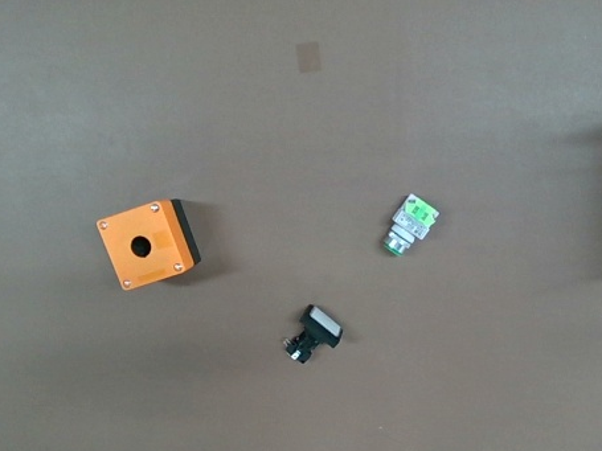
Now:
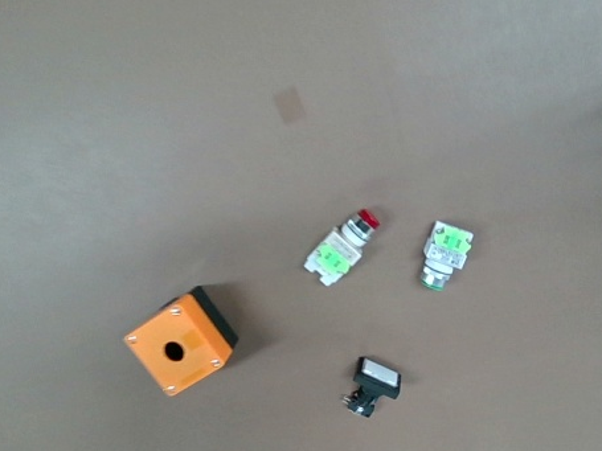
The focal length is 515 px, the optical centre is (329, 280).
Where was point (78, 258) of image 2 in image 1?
[68, 142]
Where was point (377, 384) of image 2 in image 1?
[322, 331]
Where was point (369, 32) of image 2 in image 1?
[394, 13]
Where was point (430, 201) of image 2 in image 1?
[409, 175]
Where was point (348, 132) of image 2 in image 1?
[353, 95]
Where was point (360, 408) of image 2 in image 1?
[298, 352]
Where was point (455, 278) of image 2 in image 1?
[414, 249]
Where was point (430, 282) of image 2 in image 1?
[392, 245]
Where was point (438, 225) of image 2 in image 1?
[411, 197]
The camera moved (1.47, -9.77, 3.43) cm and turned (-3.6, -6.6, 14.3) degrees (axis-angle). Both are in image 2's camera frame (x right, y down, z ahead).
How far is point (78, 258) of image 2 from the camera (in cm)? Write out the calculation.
In image 1: (68, 142)
Lens distortion: small
Without the rotation = (68, 142) rotated by (3.6, 6.6, -14.3) degrees = (107, 175)
Shift in y = 175 - 258 = -83 px
Pixels from centre = 175 - 280 = -105 px
Depth = (focal length * move down - pixels from centre * move ahead) / shift = (515 * (-9.77) - (-105) * 3.43) / (-83) = (-5031.55 - (-360.15)) / (-83) = -4671.4 / (-83) = 56.3 cm
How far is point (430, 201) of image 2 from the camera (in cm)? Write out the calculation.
In image 1: (409, 175)
Lens distortion: small
Without the rotation = (409, 175) rotated by (3.6, 6.6, -14.3) degrees = (438, 114)
Shift in y = 114 - 201 = -87 px
Pixels from centre = 114 - 280 = -166 px
Depth = (focal length * move down - pixels from centre * move ahead) / shift = (515 * (-9.77) - (-166) * 3.43) / (-87) = (-5031.55 - (-569.38)) / (-87) = -4462.17 / (-87) = 51.3 cm
